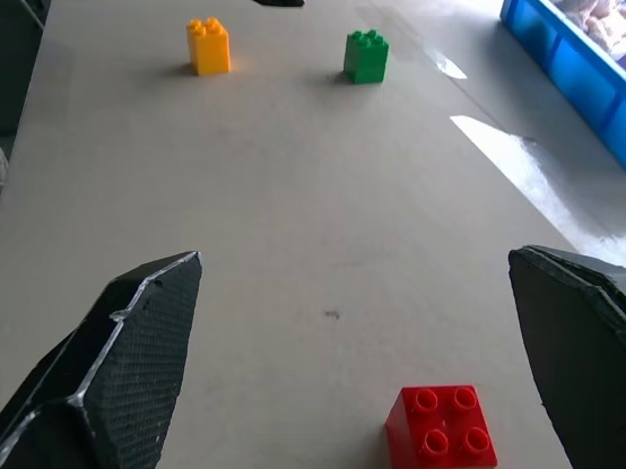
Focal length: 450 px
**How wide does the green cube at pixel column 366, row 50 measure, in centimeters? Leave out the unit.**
3.7

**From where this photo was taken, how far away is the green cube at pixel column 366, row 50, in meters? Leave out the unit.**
0.390

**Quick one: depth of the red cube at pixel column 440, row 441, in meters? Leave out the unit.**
0.157

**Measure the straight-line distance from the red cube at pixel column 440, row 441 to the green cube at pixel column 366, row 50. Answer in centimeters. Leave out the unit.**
32.5

